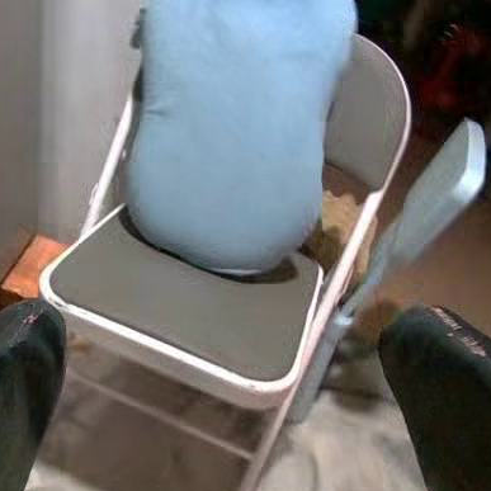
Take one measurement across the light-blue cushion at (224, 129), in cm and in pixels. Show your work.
Real size ≈ 27.5 cm
Edges: (140, 120), (323, 140)
Apparent size = √((323 − 140)² + (140 − 120)²) = 184 px
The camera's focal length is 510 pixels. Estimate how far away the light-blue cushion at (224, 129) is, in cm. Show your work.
Depth = focal length × real size ÷ apparent size = 510 × 27.5 ÷ 184 = 76.2 cm
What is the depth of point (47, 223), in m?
1.147
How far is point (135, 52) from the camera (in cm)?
90.7
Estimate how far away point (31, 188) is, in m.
1.017
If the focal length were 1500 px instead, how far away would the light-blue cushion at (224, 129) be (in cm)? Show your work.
Depth = focal length × real size ÷ apparent size = 1500 × 27.5 ÷ 184 = 224.2 cm
